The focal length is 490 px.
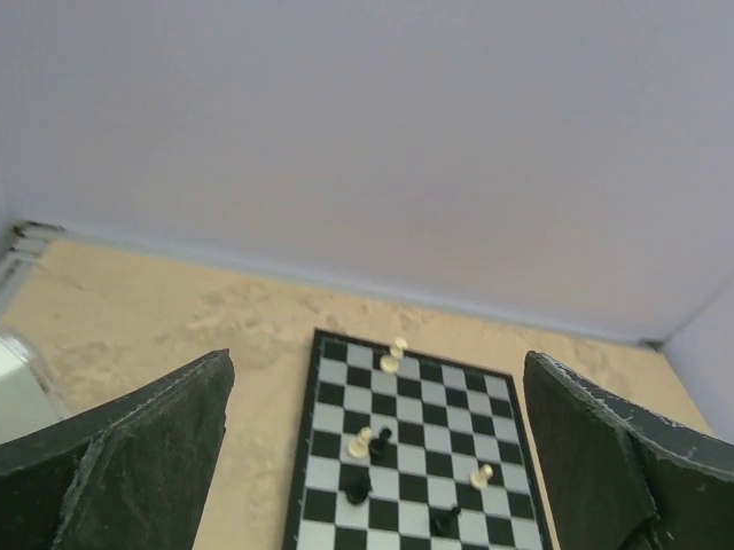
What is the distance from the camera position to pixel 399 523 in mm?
526

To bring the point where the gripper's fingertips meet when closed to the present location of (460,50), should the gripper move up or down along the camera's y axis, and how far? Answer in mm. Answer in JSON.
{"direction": "up", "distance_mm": 295}

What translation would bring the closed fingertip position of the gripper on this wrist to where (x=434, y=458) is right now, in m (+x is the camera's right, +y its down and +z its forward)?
(0.079, 0.200, 0.449)

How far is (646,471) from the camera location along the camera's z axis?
0.07 metres

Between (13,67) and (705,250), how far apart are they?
1.05m

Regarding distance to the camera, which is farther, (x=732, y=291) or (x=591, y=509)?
(x=732, y=291)

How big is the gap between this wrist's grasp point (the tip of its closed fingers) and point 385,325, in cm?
62.9

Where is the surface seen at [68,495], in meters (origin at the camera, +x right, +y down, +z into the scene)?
(-0.045, 0.034, 0.077)

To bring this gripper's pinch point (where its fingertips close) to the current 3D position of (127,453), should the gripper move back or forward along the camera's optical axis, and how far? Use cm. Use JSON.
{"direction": "back", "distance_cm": 5.5}

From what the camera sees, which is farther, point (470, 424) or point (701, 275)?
point (701, 275)

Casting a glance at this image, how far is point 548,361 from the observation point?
0.13 metres

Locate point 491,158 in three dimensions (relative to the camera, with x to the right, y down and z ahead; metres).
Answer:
(0.177, -0.165, 0.687)

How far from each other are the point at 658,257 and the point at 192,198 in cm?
77.7

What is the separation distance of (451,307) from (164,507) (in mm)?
777

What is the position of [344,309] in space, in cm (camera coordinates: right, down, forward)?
(-3.3, 5.4, 77.2)

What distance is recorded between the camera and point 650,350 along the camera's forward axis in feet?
3.22

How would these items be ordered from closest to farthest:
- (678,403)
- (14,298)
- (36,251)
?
(14,298) < (36,251) < (678,403)

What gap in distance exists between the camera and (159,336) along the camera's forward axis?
2.079 feet

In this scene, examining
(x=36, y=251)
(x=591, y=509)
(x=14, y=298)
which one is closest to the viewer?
(x=591, y=509)

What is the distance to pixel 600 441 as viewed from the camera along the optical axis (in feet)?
0.29

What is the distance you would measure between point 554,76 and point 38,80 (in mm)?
614

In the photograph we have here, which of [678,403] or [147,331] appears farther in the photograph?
[678,403]

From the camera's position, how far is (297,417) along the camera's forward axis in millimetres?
608

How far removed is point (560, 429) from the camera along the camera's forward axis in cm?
11.1

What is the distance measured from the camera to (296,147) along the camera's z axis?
0.66 m

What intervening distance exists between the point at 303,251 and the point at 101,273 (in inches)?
10.81

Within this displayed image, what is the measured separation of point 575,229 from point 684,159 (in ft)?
0.61
